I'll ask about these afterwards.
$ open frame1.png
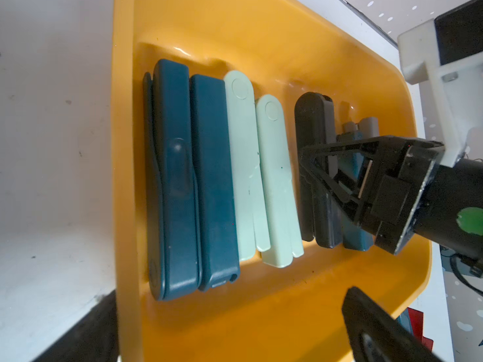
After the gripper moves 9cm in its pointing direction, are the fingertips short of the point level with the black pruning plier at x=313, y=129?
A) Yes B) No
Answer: A
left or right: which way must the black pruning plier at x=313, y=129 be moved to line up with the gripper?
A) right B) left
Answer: B
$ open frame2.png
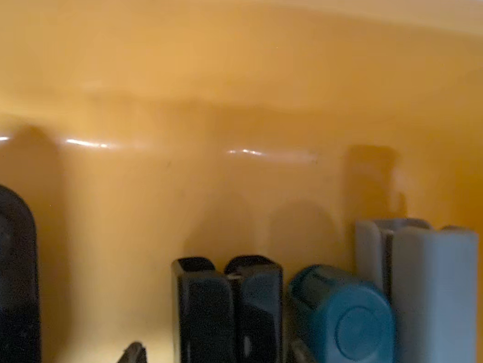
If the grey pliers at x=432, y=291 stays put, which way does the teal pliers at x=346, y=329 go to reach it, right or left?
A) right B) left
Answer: A
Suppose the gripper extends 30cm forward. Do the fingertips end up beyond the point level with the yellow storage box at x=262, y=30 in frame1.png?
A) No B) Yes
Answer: B
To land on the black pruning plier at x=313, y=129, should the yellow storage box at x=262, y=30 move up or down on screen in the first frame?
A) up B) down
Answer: B
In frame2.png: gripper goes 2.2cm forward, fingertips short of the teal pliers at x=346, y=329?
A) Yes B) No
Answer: B
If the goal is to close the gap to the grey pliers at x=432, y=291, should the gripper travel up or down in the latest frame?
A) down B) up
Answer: B
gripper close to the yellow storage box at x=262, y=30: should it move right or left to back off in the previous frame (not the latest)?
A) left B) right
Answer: A
